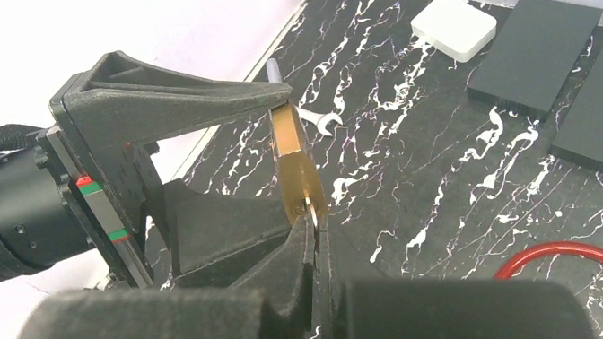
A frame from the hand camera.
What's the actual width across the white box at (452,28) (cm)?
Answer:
It's about 7.7 cm across.
